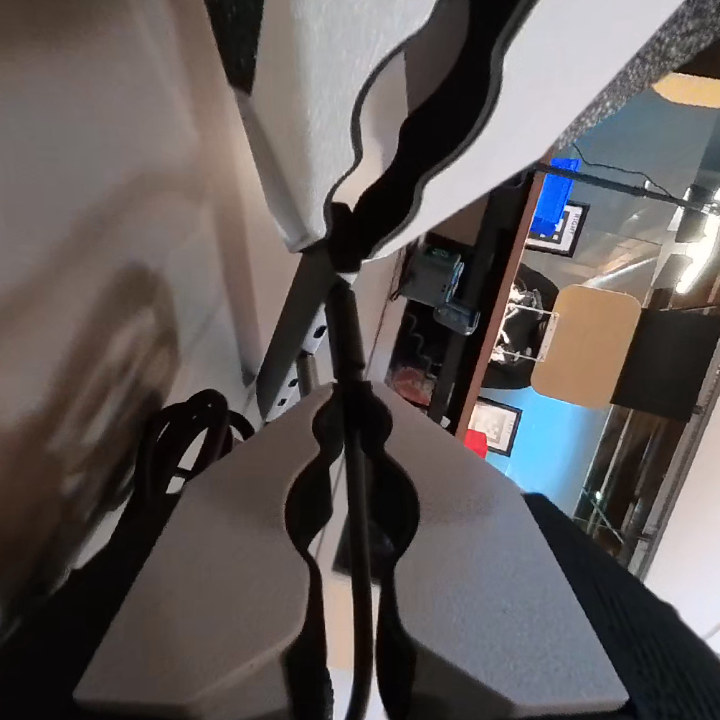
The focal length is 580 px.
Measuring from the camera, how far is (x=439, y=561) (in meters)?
0.079

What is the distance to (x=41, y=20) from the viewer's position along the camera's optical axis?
0.106 metres

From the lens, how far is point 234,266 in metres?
0.207

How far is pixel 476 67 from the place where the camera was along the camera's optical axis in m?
0.110

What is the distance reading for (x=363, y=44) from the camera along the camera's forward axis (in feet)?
0.314

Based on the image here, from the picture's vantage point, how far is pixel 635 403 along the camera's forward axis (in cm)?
163.8

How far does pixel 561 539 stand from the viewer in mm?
83

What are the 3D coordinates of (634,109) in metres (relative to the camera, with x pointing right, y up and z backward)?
(1.664, 1.456, -3.770)

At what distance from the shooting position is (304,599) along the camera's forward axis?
73mm

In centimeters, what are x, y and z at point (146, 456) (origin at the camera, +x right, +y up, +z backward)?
(-6.0, -2.9, -16.0)

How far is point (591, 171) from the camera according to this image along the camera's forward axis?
12.171 feet

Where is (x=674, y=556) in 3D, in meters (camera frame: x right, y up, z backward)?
(2.105, -1.360, -3.739)
